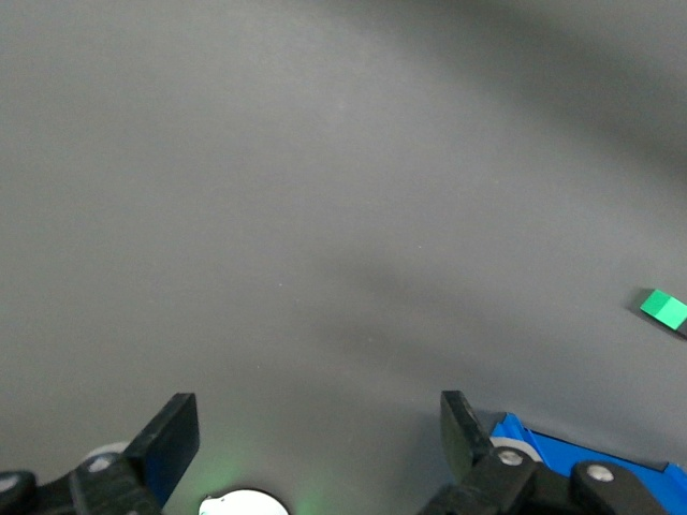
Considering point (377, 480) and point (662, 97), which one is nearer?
point (662, 97)

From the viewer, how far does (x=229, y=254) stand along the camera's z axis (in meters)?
0.620

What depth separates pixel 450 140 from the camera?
560mm

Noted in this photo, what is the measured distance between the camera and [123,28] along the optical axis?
1.812 feet

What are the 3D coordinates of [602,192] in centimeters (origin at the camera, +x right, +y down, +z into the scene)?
(34.9, -9.5, 56.4)

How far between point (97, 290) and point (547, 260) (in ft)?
2.242

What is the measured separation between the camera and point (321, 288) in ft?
2.044

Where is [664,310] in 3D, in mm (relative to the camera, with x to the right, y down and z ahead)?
(453, 69, 586)

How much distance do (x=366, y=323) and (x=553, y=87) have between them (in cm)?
41.1

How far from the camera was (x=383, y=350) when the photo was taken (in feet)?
2.106

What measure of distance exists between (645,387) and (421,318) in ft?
1.186

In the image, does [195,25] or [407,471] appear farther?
[407,471]

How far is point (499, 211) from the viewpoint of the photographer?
1.901 feet

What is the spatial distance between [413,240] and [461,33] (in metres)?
0.275

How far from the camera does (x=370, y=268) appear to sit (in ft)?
2.006

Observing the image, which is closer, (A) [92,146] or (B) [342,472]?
(A) [92,146]

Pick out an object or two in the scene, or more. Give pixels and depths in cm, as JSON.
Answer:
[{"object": "green cube", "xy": [664, 309], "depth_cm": 58.6}]

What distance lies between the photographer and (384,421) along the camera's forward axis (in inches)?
26.49
